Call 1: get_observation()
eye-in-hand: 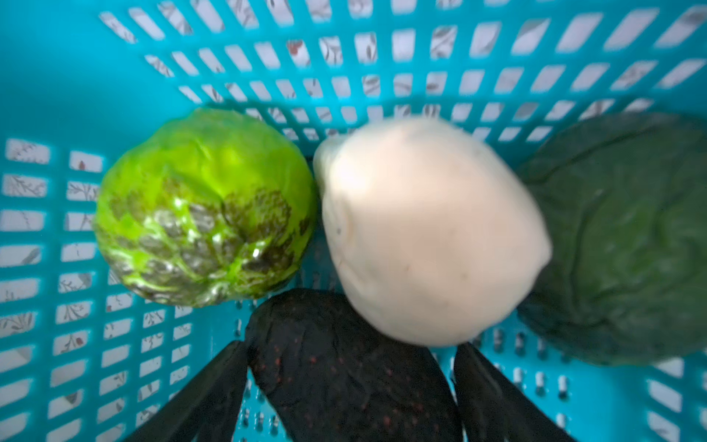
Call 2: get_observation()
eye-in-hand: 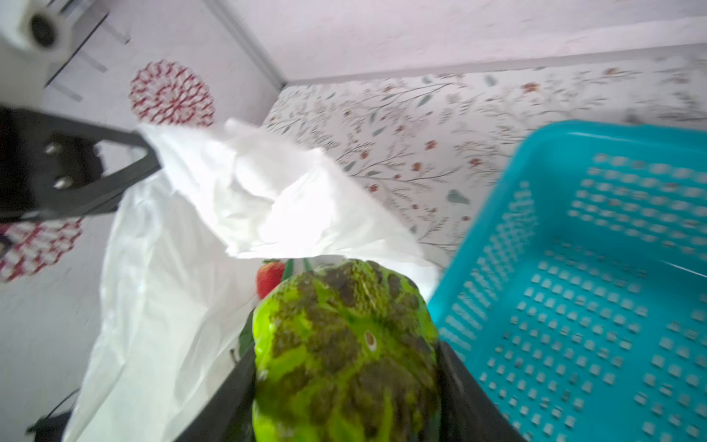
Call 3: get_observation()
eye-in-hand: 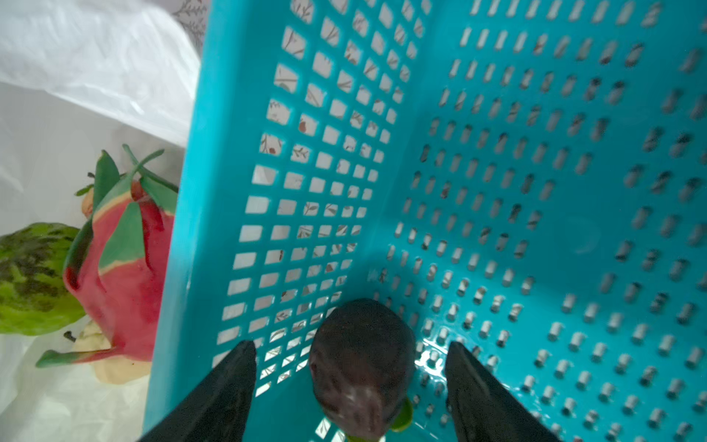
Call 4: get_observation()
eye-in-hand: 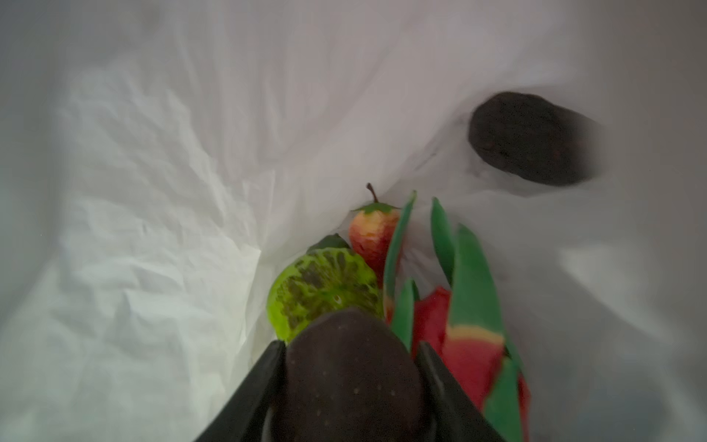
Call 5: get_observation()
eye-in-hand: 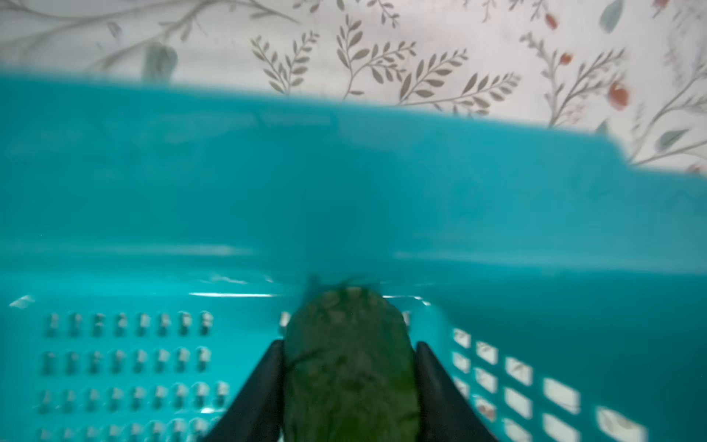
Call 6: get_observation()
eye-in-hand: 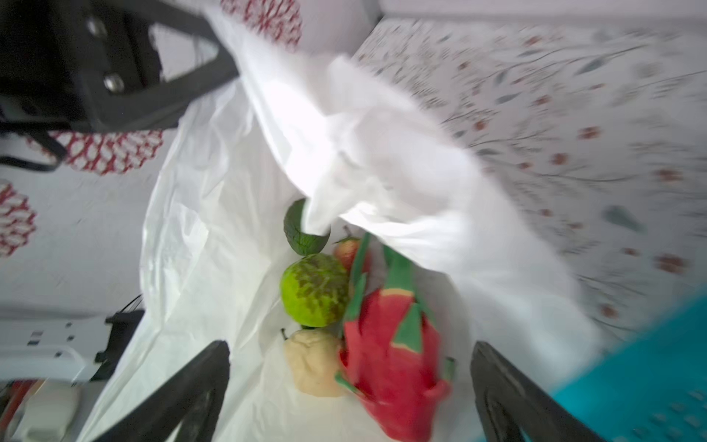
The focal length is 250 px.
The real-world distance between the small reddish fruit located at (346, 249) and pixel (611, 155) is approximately 308 mm.
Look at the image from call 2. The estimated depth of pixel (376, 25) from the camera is 469 mm.
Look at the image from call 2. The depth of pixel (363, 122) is 487 mm.
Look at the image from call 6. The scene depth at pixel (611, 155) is 264 mm.
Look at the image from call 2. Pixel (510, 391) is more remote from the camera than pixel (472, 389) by 165 mm.
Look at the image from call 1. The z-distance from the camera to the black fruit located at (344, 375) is 76 mm.
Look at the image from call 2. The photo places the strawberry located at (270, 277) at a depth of 353 mm.
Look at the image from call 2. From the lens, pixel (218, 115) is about 668 mm away.
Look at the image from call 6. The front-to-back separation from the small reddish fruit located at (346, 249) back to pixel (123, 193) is 220 mm.
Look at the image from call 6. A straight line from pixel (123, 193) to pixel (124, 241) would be 121 mm long.
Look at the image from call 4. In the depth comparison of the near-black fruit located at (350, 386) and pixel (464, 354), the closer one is the near-black fruit located at (350, 386).
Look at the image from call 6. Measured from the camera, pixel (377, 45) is 572 mm away.
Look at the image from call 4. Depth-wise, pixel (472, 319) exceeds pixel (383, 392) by 78 mm.
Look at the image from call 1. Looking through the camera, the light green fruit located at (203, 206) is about 76 mm away.
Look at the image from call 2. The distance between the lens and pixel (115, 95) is 516 mm.
